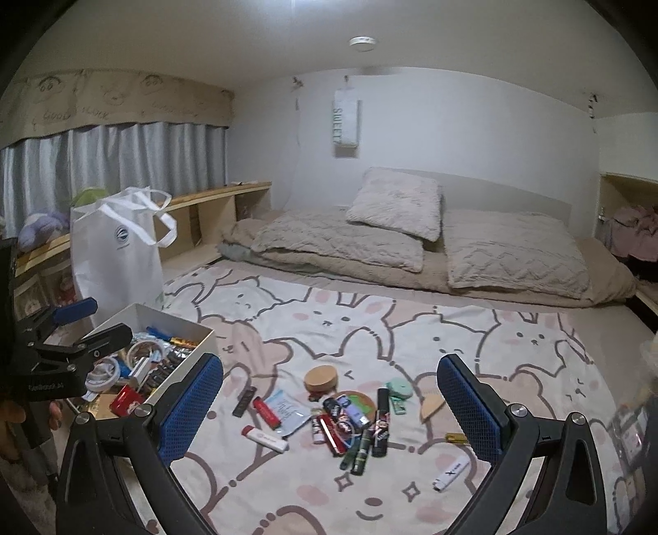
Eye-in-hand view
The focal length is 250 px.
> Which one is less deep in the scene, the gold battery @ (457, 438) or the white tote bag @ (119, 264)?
The gold battery.
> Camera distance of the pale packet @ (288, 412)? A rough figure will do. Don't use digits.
Sixteen inches.
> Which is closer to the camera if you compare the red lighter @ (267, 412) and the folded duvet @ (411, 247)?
The red lighter.
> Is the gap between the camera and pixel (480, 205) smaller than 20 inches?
No.
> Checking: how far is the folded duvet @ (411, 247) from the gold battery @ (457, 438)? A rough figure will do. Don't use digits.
Twenty-nine inches.
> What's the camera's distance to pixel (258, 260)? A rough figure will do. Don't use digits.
Forty inches.
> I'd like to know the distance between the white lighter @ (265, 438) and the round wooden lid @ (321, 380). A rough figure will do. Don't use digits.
Six inches.
